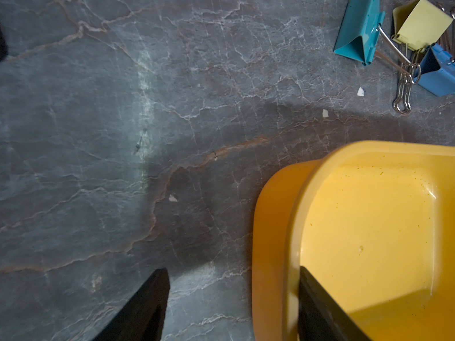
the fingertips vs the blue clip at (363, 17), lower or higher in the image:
Lower.
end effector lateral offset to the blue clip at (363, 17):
4.3 inches to the right.
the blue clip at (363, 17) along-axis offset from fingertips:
5.1 inches.
